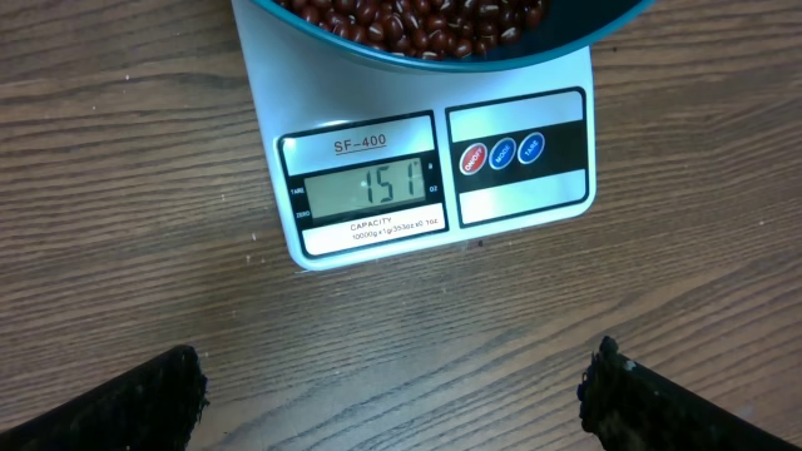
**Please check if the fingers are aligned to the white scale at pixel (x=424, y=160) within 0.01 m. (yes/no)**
No

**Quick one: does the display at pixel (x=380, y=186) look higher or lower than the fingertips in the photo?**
Higher

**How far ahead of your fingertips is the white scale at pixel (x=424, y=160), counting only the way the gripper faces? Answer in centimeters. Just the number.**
10.8

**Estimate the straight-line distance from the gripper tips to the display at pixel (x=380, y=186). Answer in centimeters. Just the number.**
10.3

